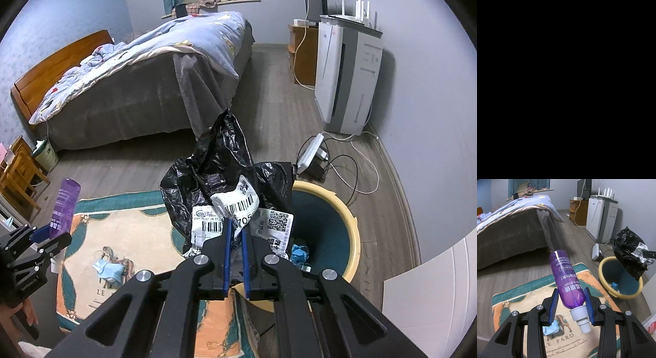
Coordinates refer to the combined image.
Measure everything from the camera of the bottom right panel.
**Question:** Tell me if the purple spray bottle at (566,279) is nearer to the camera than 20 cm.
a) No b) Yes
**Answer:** b

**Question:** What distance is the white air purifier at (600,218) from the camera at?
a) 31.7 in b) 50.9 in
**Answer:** a

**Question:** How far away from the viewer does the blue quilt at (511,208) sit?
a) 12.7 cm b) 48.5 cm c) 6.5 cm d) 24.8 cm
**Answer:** b

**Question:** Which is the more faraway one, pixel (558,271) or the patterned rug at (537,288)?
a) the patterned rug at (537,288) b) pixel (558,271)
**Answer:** a

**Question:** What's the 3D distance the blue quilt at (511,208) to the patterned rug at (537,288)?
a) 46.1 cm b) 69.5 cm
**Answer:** b

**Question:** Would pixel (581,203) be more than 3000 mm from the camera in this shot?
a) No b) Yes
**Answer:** a

